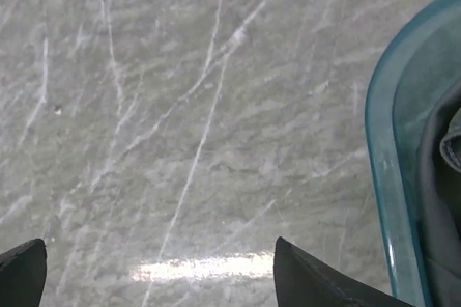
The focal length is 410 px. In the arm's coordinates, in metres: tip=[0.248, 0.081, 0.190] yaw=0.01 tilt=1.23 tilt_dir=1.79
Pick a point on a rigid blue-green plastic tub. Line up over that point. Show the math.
Rigid blue-green plastic tub: at (450, 35)
Spot straight below the gripper: (298, 288)
Offset right in the image ≈ 0.114 m
Offset up in the image ≈ 0.125 m
Image right, in the arm's axes = (cos(yaw), sin(yaw)) = (cos(0.01), sin(0.01)) = (1.000, 0.010)
Image up, in the arm's axes = (-sin(yaw), cos(yaw)) = (-0.010, 1.000)
Move = offset right × image right + offset up × image up = 0.114 × (1.000, 0.010) + 0.125 × (-0.010, 1.000) = (0.113, 0.126) m
Target = tip + move = (0.248, 0.081) + (0.113, 0.126) = (0.361, 0.207) m
Length of the move = √(0.113² + 0.126²) = 0.169 m
Lined up before moving (within 0.02 m)? 0.169 ≥ 0.02, so no
